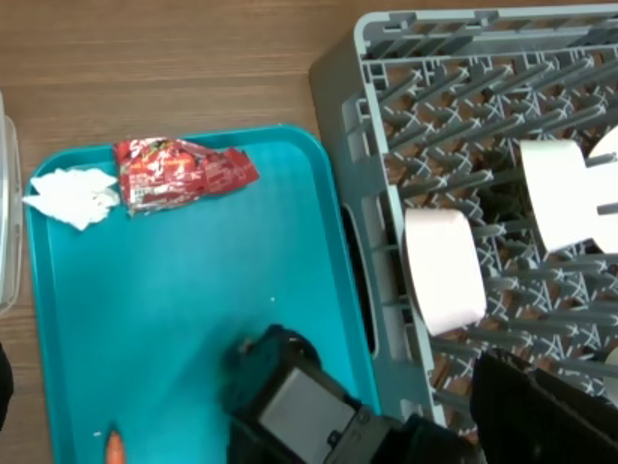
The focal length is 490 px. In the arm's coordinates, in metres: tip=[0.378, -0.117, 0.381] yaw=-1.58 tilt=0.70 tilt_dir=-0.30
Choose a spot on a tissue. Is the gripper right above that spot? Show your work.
Tissue: at (74, 197)
Going straight down, the gripper lands at: (145, 309)
Offset right in the picture ≈ -0.071 m
Offset up in the picture ≈ 0.101 m
Picture right, in the arm's axes = (cos(yaw), sin(yaw)) = (cos(-1.58), sin(-1.58)) = (-0.009, -1.000)
Picture up, in the arm's axes = (-sin(yaw), cos(yaw)) = (1.000, -0.009)
Move = offset right × picture right + offset up × picture up = -0.071 × (-0.009, -1.000) + 0.101 × (1.000, -0.009) = (0.102, 0.070) m
New position = tip + move = (0.378, -0.117) + (0.102, 0.070) = (0.480, -0.047) m
Length of the move = √(0.102² + 0.070²) = 0.124 m
Lined up (within 0.02 m)? 0.124 ≥ 0.02, so no
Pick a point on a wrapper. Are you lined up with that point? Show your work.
Wrapper: at (185, 171)
Going straight down, the gripper lands at: (145, 309)
Offset right in the picture ≈ 0.031 m
Offset up in the picture ≈ 0.132 m
Picture right, in the arm's axes = (cos(yaw), sin(yaw)) = (cos(-1.58), sin(-1.58)) = (-0.009, -1.000)
Picture up, in the arm's axes = (-sin(yaw), cos(yaw)) = (1.000, -0.009)
Move = offset right × picture right + offset up × picture up = 0.031 × (-0.009, -1.000) + 0.132 × (1.000, -0.009) = (0.132, -0.032) m
New position = tip + move = (0.378, -0.117) + (0.132, -0.032) = (0.510, -0.149) m
Length of the move = √(0.132² + (-0.032)²) = 0.136 m
Lined up (within 0.02 m)? 0.136 ≥ 0.02, so no
